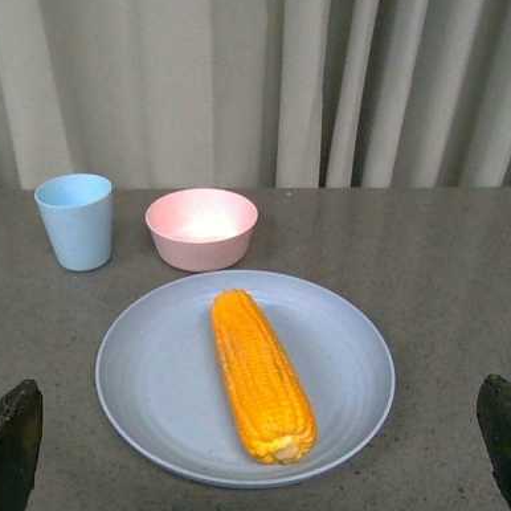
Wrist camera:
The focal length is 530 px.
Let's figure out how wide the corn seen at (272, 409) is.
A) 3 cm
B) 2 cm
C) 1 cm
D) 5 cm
D
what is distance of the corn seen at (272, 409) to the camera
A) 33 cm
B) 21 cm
A
